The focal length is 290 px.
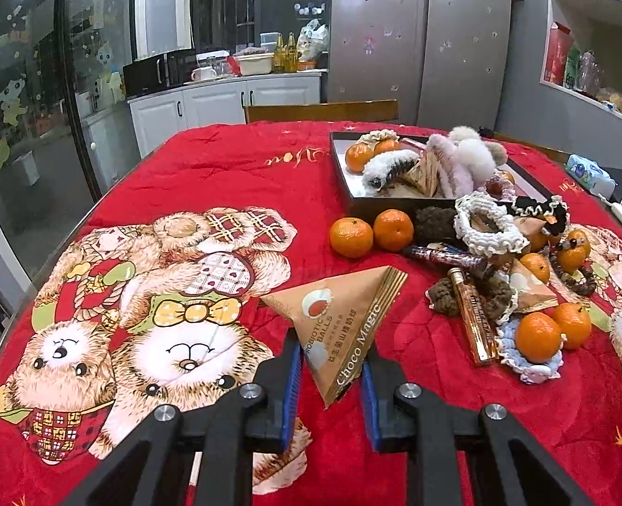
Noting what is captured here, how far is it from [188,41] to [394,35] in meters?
1.574

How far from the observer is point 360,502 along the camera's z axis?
0.106m

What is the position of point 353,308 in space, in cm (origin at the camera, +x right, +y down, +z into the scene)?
(1.5, 1.9, 9.7)

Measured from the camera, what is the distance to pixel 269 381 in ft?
0.273

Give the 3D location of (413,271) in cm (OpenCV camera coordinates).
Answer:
(9.0, 1.6, 24.1)

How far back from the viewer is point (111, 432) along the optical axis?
0.126 m

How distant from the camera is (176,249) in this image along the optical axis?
267 mm

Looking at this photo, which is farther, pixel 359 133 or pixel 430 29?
pixel 430 29

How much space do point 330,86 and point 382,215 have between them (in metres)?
1.186

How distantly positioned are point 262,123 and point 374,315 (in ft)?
2.038

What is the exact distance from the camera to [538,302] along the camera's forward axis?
168 millimetres

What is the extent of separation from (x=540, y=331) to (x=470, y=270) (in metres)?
0.078

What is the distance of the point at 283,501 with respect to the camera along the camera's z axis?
10.8 centimetres

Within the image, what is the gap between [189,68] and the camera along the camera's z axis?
156.8 cm

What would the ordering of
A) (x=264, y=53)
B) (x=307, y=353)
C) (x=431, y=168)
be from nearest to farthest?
(x=307, y=353)
(x=431, y=168)
(x=264, y=53)

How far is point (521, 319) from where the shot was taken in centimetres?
18.0

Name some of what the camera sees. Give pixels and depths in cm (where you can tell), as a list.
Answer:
- white scrunchie (486, 224): 22.6 cm
- tan triangular Choco Magic packet (341, 315): 9.8 cm
- dark box container (345, 177)
- red teddy-bear blanket (164, 315): 20.5 cm

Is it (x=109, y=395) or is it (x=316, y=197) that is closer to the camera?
(x=109, y=395)
